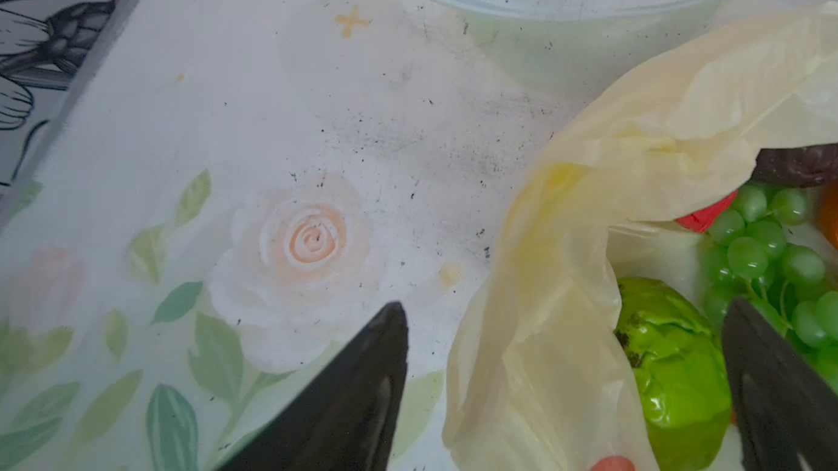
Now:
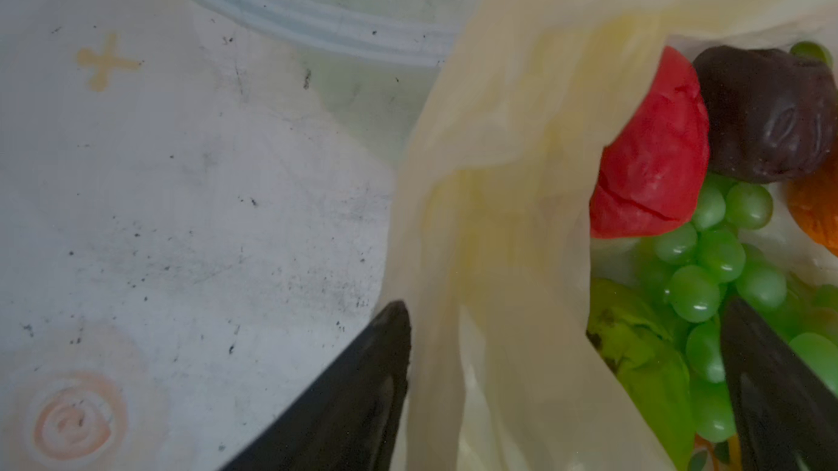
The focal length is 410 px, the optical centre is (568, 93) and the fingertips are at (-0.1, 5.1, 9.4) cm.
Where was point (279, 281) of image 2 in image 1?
[444, 152]
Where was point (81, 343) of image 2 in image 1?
[323, 187]
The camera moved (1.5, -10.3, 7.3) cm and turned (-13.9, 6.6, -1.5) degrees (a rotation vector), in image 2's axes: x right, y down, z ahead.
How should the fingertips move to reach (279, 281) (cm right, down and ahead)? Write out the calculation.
In image 1: (444, 152)
Lens distortion: small
With the camera's turn undone = (444, 152) rotated by (13.9, -6.6, 1.5) degrees = (391, 48)
Disparity in y = 48 - 281 = -233 px
Pixels from centre = 48 - 93 = -45 px
Depth = (focal length · move down - pixels from centre · move ahead) / disparity = (410 · (-10.3) - (-45) · 7.3) / (-233) = (-4223 - (-328.5)) / (-233) = -3894.5 / (-233) = 16.7 cm
Right of the camera ≈ -11.7 cm
Down from the camera ≈ 7.2 cm
Offset = (right, down, depth) - fingertips = (-11.7, 7.2, 16.7) - (-0.1, 5.1, 9.4) = (-11.6, 2.1, 7.3) cm
Between the fingers? no
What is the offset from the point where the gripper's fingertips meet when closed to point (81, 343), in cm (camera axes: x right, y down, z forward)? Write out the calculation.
In image 1: (323, 187)
Lens distortion: small
With the camera's turn undone = (323, 187) rotated by (13.9, -6.6, 1.5) degrees = (260, 82)
Disparity in y = 82 - 343 = -261 px
Pixels from centre = 82 - 93 = -11 px
Depth = (focal length · move down - pixels from centre · move ahead) / disparity = (410 · (-10.3) - (-11) · 7.3) / (-261) = (-4223 - (-80.3)) / (-261) = -4142.7 / (-261) = 15.9 cm
Right of the camera ≈ -18.9 cm
Down from the camera ≈ 9.1 cm
Offset = (right, down, depth) - fingertips = (-18.9, 9.1, 15.9) - (-0.1, 5.1, 9.4) = (-18.8, 4.0, 6.5) cm
Between the fingers? no
